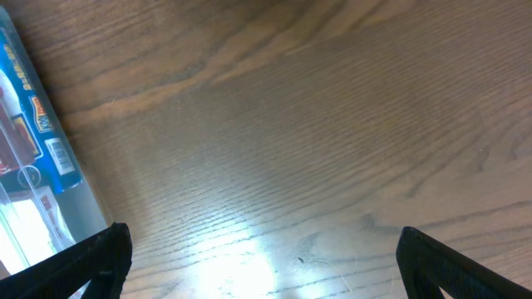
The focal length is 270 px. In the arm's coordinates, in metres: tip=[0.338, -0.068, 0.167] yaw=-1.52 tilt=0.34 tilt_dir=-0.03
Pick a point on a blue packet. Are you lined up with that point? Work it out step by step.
Blue packet: pixel (52, 170)
Where the gripper would land: (259, 166)
Gap right in the image ≈ -0.185 m
Gap up in the image ≈ 0.000 m
Image right, in the arm's axes = (cos(yaw), sin(yaw)) = (cos(-1.52), sin(-1.52)) = (0.051, -0.999)
Image up, in the arm's axes = (-sin(yaw), cos(yaw)) = (0.999, 0.051)
Move = gap right × image right + gap up × image up = -0.185 × (0.051, -0.999) + 0.000 × (0.999, 0.051) = (-0.009, 0.185) m
Goal = tip + move = (0.338, -0.068) + (-0.009, 0.185) = (0.329, 0.117) m
Length of the move = √((-0.009)² + 0.185²) = 0.185 m
Lined up (within 0.02 m)? 0.185 ≥ 0.02, so no
